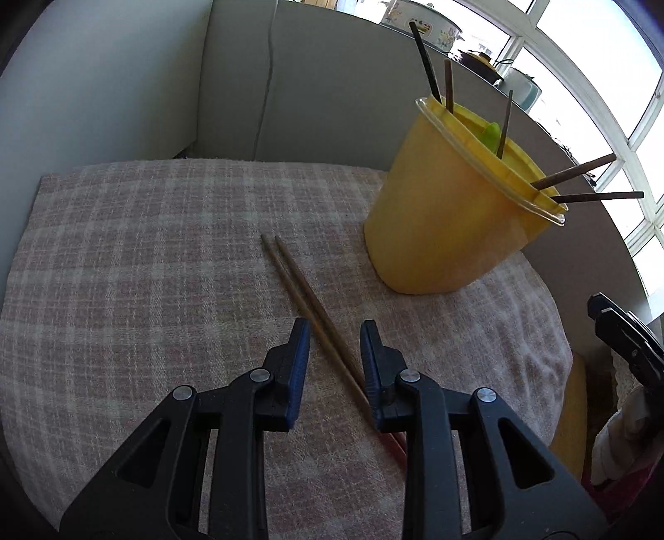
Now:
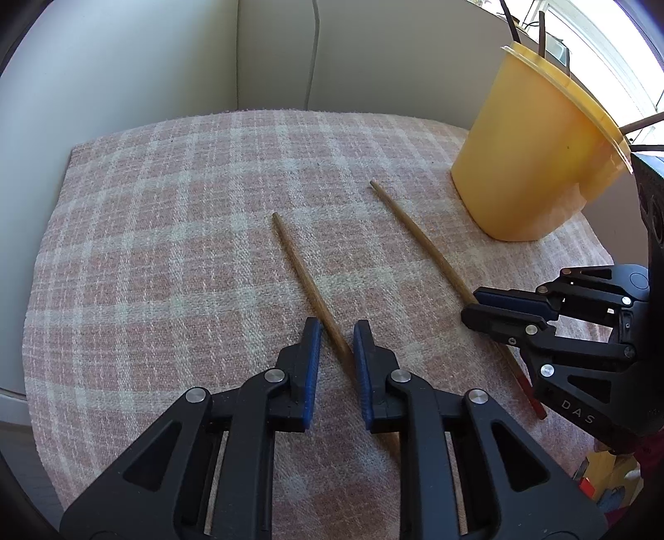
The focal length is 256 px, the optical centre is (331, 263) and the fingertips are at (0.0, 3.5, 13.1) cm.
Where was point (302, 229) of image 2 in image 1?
[257, 277]
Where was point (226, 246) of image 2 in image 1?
[196, 289]
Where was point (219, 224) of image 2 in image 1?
[191, 269]
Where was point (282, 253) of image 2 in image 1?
[241, 297]
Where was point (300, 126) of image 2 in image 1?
[265, 179]
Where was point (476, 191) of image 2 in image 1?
[383, 246]
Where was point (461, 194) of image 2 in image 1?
[369, 248]
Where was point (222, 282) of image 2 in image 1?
[193, 318]
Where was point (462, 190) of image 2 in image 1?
[370, 245]
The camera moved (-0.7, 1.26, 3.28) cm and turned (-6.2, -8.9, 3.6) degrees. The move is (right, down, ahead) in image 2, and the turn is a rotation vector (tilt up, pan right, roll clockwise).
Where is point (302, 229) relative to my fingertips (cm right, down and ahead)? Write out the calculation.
In image 1: (257, 277)
Lens distortion: too large to triangulate
Estimated depth ≈ 13.6 cm
Right of the camera = (x − centre x) × depth ÷ focal length = (302 − 331) × 13.6 ÷ 256 = -1.5 cm
Down from the camera = (y − centre y) × depth ÷ focal length = (229 − 263) × 13.6 ÷ 256 = -1.8 cm
Offset = (right, down, depth) − fingertips = (-1.5, -1.8, 13.6) − (0.0, 3.5, 13.1) = (-1.5, -5.3, 0.5) cm
Between the fingers? no
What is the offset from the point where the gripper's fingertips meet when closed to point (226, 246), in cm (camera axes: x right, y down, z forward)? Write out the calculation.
In image 1: (196, 289)
Lens distortion: too large to triangulate
Estimated depth ≈ 12.0 cm
Right of the camera ≈ -5.3 cm
Down from the camera ≈ -0.8 cm
Offset = (right, down, depth) − fingertips = (-5.3, -0.8, 12.0) − (0.0, 3.5, 13.1) = (-5.3, -4.3, -1.1) cm
Between the fingers? no
